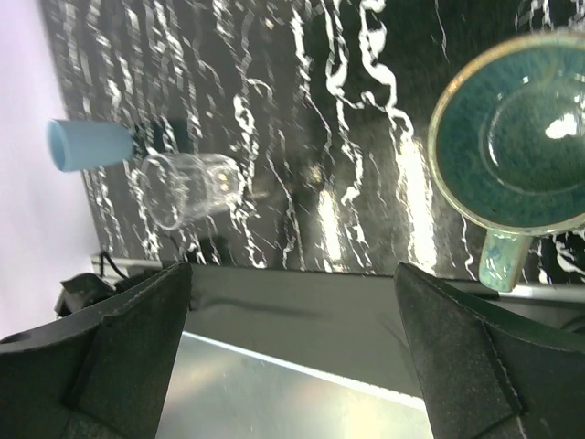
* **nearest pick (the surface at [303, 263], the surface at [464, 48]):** surface at [464, 48]
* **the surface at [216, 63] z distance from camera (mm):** 416
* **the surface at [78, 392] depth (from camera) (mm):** 72
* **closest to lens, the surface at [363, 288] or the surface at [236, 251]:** surface at [363, 288]
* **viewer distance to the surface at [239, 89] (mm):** 400
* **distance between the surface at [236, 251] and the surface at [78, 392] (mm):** 398
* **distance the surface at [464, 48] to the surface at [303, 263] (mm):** 248
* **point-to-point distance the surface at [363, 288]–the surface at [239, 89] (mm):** 255
